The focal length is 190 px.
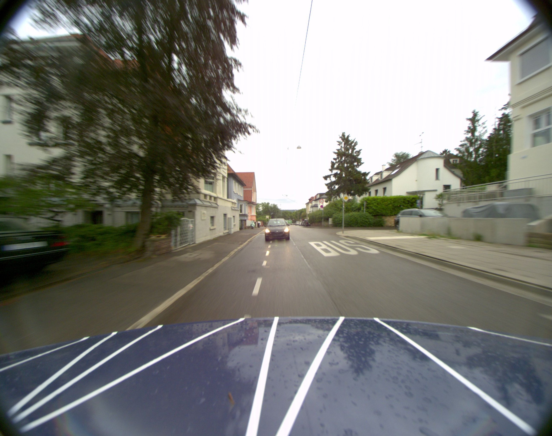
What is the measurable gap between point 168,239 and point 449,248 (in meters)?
11.2

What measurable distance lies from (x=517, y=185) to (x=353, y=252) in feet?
36.8

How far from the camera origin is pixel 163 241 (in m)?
7.10

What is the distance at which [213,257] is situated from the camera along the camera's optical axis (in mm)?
7918

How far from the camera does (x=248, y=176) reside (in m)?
44.6

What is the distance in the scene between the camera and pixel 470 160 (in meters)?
33.3

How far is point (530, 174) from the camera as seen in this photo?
10484mm

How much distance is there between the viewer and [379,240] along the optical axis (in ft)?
34.7

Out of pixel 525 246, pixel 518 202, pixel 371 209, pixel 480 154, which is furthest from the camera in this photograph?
pixel 480 154

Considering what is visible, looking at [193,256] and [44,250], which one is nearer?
[44,250]

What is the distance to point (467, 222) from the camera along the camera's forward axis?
28.8 ft

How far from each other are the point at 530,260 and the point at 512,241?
1.99 meters

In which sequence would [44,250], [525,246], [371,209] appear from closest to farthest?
[44,250]
[525,246]
[371,209]

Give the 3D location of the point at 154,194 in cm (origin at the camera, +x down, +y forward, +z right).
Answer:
(-106, 786, -499)

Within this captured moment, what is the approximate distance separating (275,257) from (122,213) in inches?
335

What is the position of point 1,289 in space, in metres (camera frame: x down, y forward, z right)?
(1.46, 4.08, -5.80)

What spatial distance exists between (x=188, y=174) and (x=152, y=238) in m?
2.95

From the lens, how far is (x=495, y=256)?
20.3ft

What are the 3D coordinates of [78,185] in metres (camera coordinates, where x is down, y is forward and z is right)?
(-0.92, 5.17, -5.31)

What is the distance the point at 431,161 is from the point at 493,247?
76.5 feet

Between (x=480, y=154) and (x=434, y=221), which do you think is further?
(x=480, y=154)

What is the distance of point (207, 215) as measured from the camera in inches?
469
